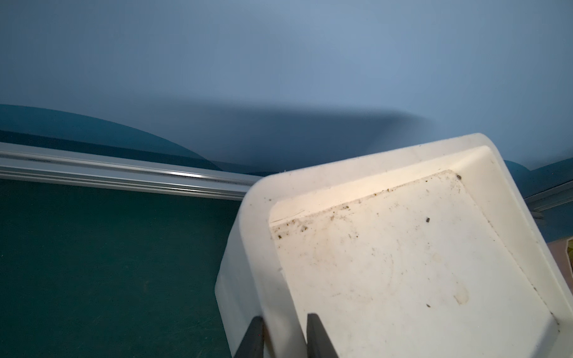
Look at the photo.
Input: From the spot at (216,124), how far is the spot at (471,321)?
1: 33 cm 2: 49 cm
Output: 1
Input: For the log: distance between the spot at (369,255) and the spot at (152,164)?
1: 46 cm 2: 30 cm 3: 19 cm
Output: 2
Input: Along the camera's optical axis, how much farther is the spot at (216,124) than the spot at (369,255)?
1: 22 cm 2: 9 cm 3: 14 cm 4: 35 cm
Output: 3
